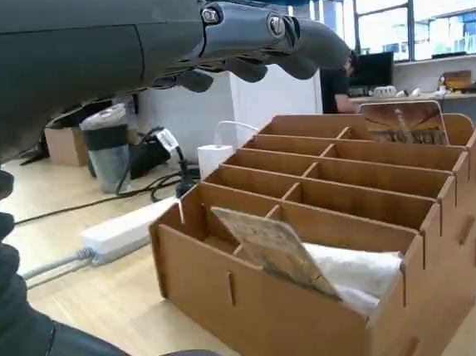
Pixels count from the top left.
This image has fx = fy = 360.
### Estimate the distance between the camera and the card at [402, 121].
231 mm.

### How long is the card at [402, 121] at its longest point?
49 mm.

